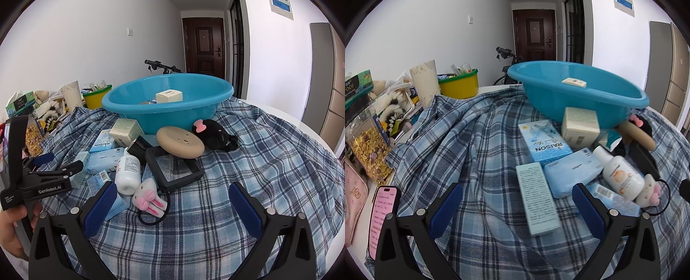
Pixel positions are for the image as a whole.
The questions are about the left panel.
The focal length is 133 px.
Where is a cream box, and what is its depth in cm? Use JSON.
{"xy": [169, 96], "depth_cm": 36.1}
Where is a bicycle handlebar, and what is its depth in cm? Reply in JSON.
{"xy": [160, 65], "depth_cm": 93.6}
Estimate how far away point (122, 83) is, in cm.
114.1
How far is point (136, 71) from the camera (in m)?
1.318
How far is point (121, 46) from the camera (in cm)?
97.3
